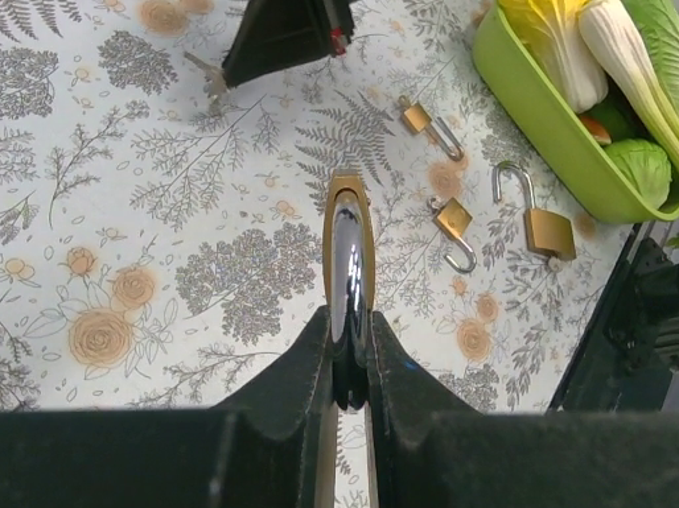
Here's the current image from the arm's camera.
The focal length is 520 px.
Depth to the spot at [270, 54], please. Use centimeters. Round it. 39 cm
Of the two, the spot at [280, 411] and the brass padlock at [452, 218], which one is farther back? the brass padlock at [452, 218]
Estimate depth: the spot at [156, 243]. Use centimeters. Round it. 39 cm
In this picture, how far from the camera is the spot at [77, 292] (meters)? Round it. 0.36 m
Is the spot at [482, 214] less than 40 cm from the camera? no
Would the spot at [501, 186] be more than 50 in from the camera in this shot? no
